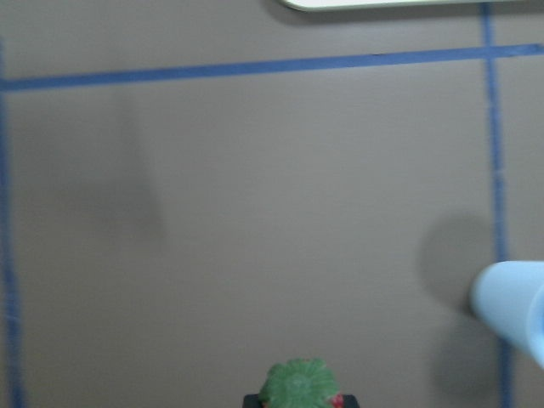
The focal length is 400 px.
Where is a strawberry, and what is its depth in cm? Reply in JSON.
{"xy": [300, 384], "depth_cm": 14.2}
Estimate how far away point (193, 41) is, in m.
0.313
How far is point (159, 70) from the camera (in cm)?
31.1
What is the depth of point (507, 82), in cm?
33.7
